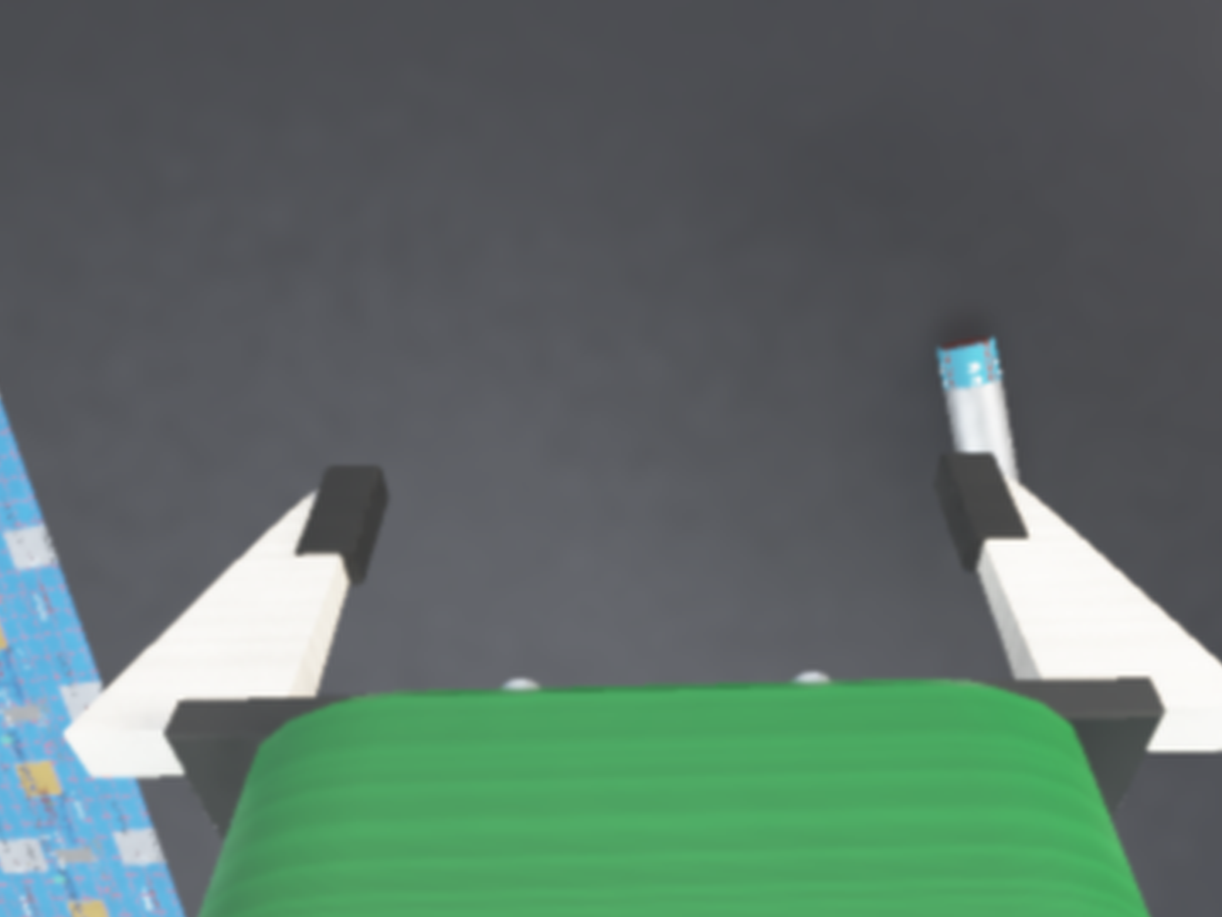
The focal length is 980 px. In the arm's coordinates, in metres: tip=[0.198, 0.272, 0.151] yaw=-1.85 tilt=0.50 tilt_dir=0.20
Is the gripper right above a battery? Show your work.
Battery: at (975, 399)
Spot straight below the gripper: (757, 367)
Gap right in the image ≈ 0.060 m
Gap up in the image ≈ -0.005 m
Image right, in the arm's axes = (cos(yaw), sin(yaw)) = (cos(-1.85), sin(-1.85)) = (-0.276, -0.961)
Image up, in the arm's axes = (-sin(yaw), cos(yaw)) = (0.961, -0.276)
Move = gap right * image right + gap up * image up = 0.060 * (-0.276, -0.961) + (-0.005) * (0.961, -0.276) = (-0.021, -0.056) m
New position = tip + move = (0.198, 0.272) + (-0.021, -0.056) = (0.177, 0.216) m
Length of the move = sqrt((-0.021)^2 + (-0.056)^2) = 0.060 m
Lined up (within 0.02 m)? 0.060 >= 0.02, so no
